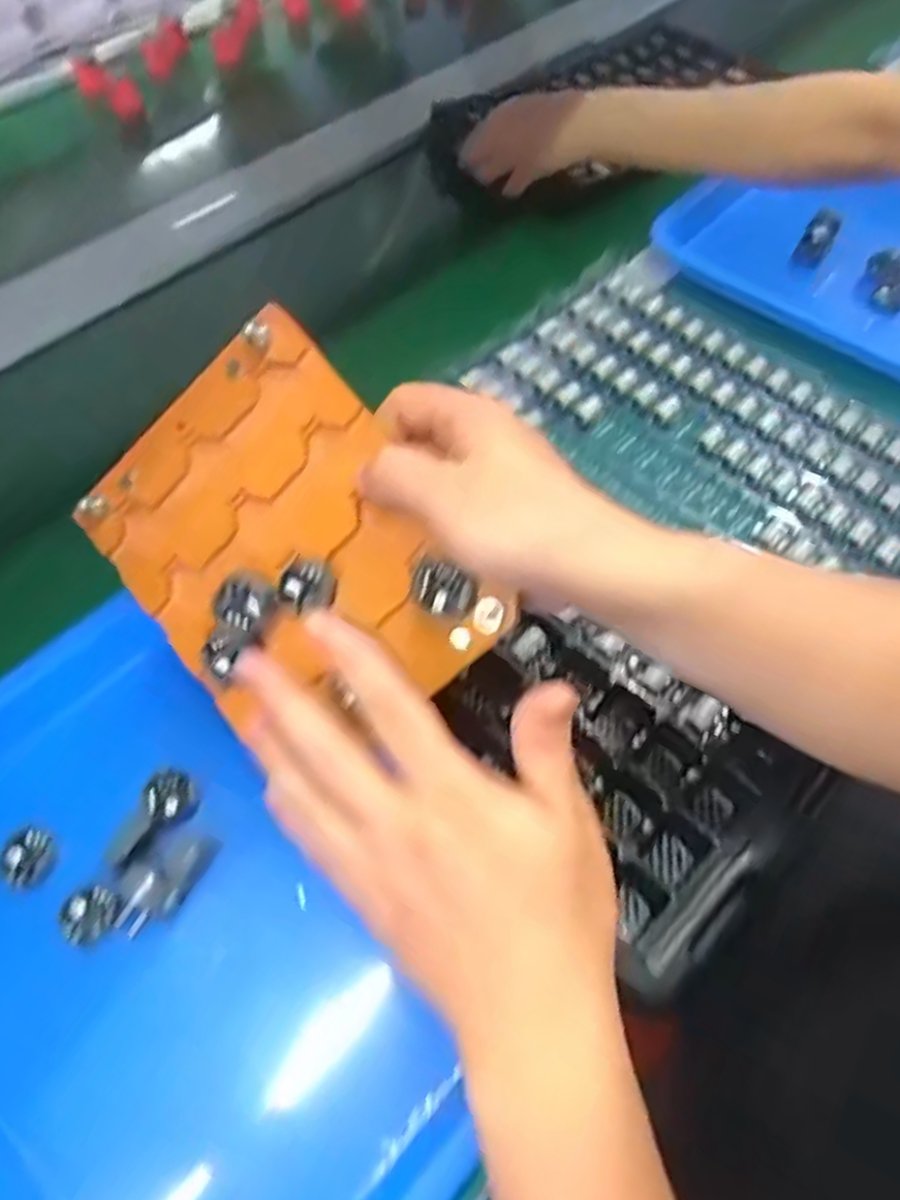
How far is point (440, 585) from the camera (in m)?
0.344
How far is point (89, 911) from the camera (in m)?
0.377
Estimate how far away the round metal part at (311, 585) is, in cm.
36.2
